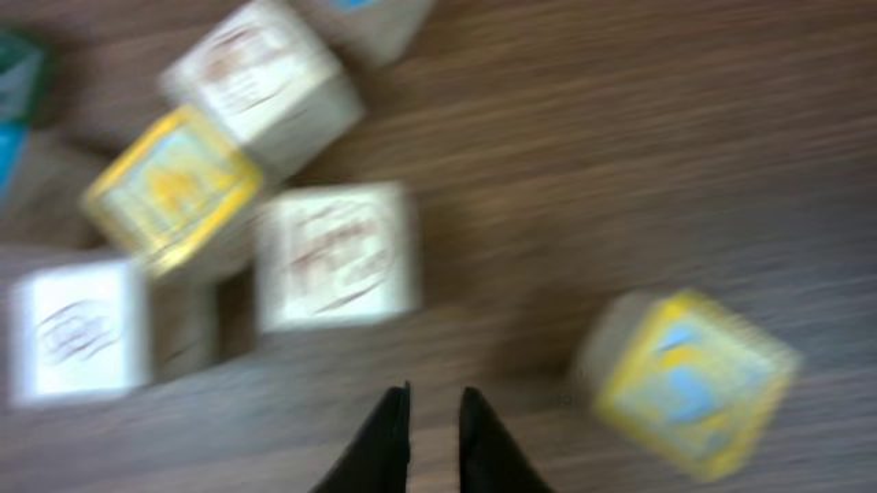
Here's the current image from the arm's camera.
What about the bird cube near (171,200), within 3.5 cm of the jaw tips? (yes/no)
No
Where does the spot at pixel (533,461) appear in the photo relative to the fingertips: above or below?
Below
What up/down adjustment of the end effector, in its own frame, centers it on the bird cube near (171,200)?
3.7 cm up
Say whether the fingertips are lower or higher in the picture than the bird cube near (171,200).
Lower
